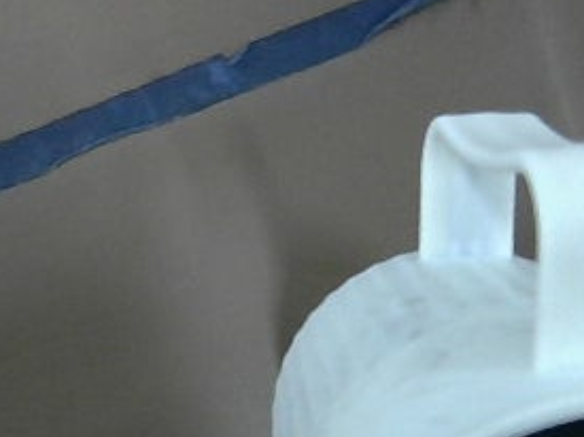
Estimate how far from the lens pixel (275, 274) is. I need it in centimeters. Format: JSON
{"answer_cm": 22.6}
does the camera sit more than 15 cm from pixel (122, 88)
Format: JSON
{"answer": true}
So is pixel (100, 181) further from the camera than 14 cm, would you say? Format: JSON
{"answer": true}
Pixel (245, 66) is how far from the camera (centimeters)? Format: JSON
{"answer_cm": 21.9}
